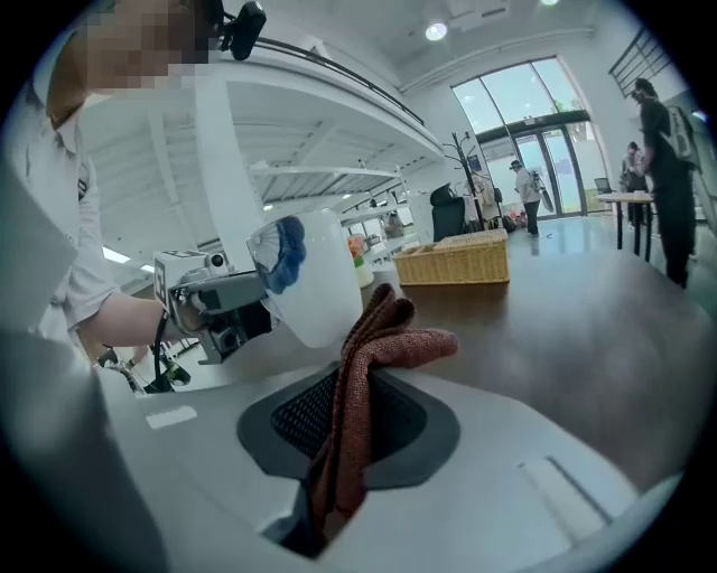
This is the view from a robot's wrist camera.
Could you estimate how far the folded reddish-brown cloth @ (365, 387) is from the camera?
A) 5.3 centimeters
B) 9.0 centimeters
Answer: B) 9.0 centimeters
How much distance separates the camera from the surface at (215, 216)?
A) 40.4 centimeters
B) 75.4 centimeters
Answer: B) 75.4 centimeters
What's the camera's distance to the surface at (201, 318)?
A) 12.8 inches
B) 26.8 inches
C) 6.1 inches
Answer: C) 6.1 inches
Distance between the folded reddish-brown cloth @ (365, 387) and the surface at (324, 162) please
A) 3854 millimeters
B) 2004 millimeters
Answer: A) 3854 millimeters
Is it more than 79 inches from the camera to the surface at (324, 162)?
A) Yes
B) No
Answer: A) Yes
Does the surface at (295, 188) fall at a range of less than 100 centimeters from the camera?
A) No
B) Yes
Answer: A) No
